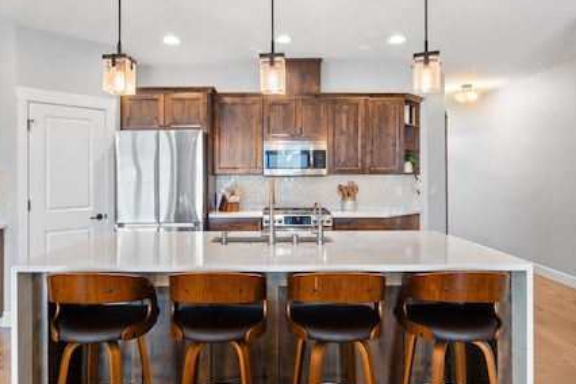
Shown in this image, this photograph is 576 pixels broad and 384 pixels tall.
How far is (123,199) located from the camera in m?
4.42

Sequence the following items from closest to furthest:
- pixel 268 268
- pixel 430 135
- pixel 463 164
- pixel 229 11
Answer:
pixel 268 268
pixel 229 11
pixel 430 135
pixel 463 164

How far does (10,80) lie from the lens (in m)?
3.81

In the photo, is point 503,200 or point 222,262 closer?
point 222,262

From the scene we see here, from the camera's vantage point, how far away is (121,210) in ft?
14.5

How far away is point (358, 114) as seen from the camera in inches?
200

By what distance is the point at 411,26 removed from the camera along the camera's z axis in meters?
3.96

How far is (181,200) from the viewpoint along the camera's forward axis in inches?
176

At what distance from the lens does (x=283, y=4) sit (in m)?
3.39

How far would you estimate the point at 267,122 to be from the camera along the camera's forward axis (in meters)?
5.07

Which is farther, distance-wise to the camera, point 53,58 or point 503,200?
point 503,200

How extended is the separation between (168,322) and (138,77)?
11.8ft

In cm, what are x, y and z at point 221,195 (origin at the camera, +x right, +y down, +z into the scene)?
(-83, 3, 534)

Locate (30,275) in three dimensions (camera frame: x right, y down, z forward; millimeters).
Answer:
(-1265, 405, 2125)

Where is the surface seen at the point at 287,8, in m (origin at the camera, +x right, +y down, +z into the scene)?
(-0.01, -1.50, 3.48)

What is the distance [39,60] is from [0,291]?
2.14m

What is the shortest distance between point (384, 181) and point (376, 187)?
0.12 m

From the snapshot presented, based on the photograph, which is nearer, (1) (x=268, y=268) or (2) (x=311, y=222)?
(1) (x=268, y=268)

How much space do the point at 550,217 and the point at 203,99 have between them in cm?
438

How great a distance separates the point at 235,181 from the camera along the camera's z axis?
5356 mm

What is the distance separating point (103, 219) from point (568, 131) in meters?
5.24

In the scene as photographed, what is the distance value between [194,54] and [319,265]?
351 cm

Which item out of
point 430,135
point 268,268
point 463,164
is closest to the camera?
point 268,268
